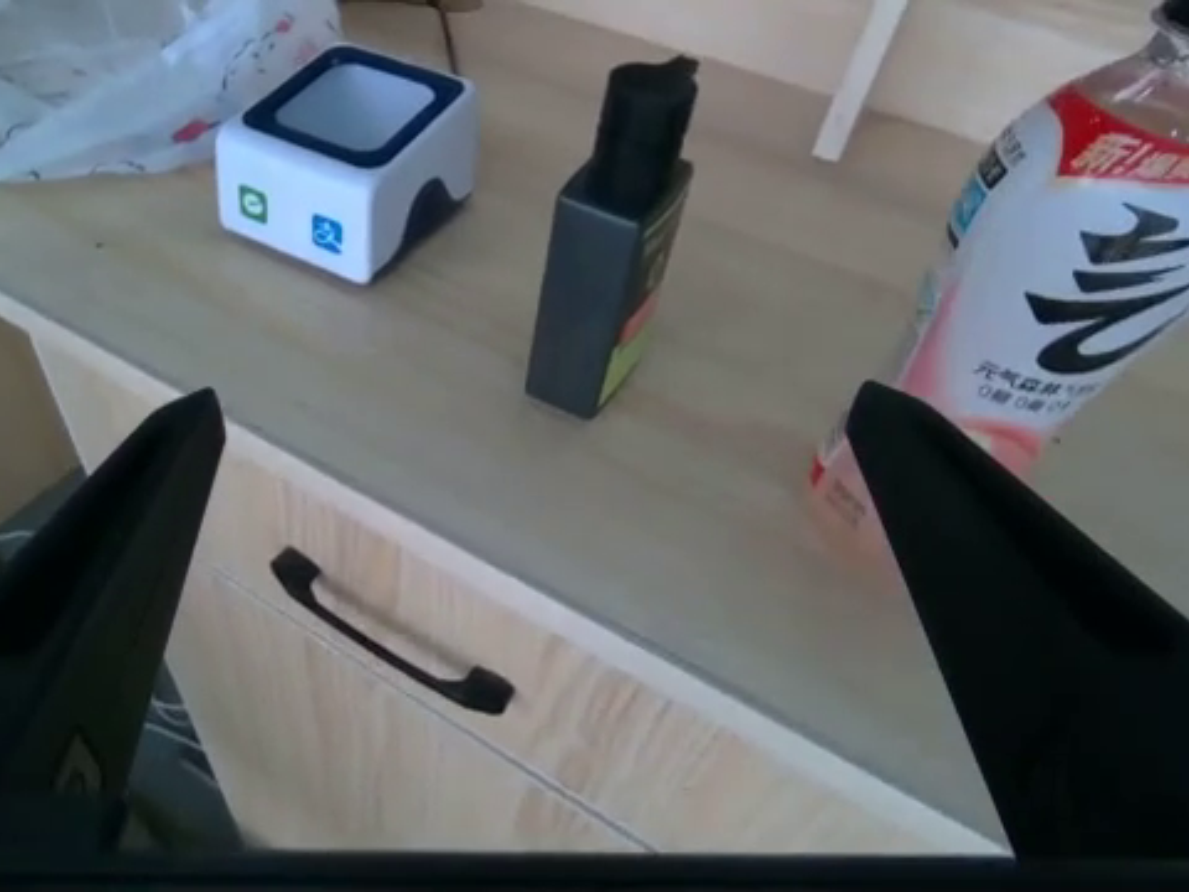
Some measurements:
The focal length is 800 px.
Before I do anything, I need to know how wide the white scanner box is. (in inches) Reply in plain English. It's about 5.1 in across.
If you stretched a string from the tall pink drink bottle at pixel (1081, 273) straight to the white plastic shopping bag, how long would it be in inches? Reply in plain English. My estimate is 22.6 in.
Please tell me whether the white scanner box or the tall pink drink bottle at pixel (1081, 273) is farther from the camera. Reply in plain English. The white scanner box.
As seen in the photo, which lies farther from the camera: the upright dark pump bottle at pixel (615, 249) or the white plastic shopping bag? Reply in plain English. It would be the white plastic shopping bag.
